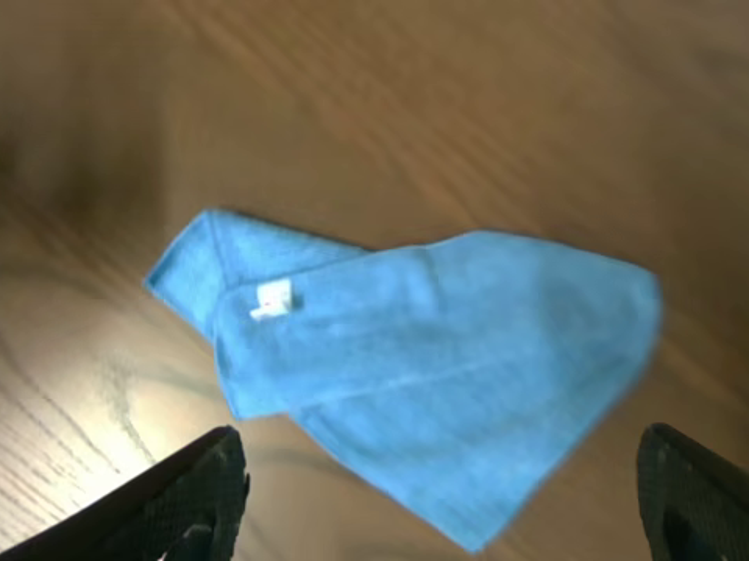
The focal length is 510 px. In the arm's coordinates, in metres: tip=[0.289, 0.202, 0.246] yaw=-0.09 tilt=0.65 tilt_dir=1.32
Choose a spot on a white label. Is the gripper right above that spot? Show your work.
White label: at (273, 290)
Where the gripper would land: (390, 406)
Offset right in the picture ≈ -0.081 m
Offset up in the picture ≈ 0.077 m
Picture right, in the arm's axes = (cos(yaw), sin(yaw)) = (cos(-0.09), sin(-0.09)) = (0.996, -0.090)
Picture up, in the arm's axes = (-sin(yaw), cos(yaw)) = (0.090, 0.996)
Move = offset right × picture right + offset up × picture up = -0.081 × (0.996, -0.090) + 0.077 × (0.090, 0.996) = (-0.074, 0.084) m
Target = tip + move = (0.289, 0.202) + (-0.074, 0.084) = (0.215, 0.286) m
Length of the move = √((-0.074)² + 0.084²) = 0.112 m
Lined up (within 0.02 m)? 0.112 ≥ 0.02, so no
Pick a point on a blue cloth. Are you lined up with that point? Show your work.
Blue cloth: at (454, 352)
Where the gripper would land: (390, 406)
Offset right in the picture ≈ 0.044 m
Offset up in the picture ≈ 0.036 m
Picture right, in the arm's axes = (cos(yaw), sin(yaw)) = (cos(-0.09), sin(-0.09)) = (0.996, -0.090)
Picture up, in the arm's axes = (-sin(yaw), cos(yaw)) = (0.090, 0.996)
Move = offset right × picture right + offset up × picture up = 0.044 × (0.996, -0.090) + 0.036 × (0.090, 0.996) = (0.047, 0.032) m
Target = tip + move = (0.289, 0.202) + (0.047, 0.032) = (0.336, 0.234) m
Length of the move = √(0.047² + 0.032²) = 0.057 m
Lined up (within 0.02 m)? 0.057 ≥ 0.02, so no
